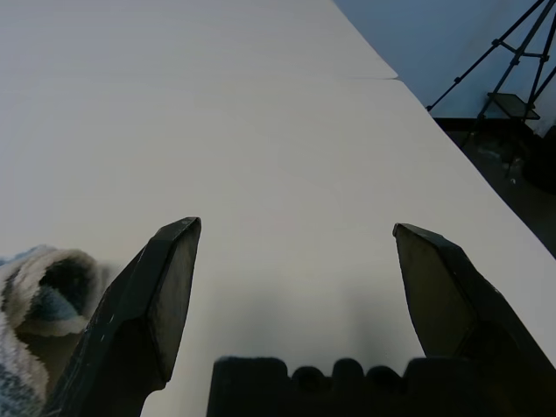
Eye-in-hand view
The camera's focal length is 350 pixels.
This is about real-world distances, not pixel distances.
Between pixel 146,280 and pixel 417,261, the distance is 81 mm.
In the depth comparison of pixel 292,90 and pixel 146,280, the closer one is pixel 146,280.
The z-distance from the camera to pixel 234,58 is 418 mm.
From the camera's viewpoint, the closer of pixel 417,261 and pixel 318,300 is pixel 417,261.
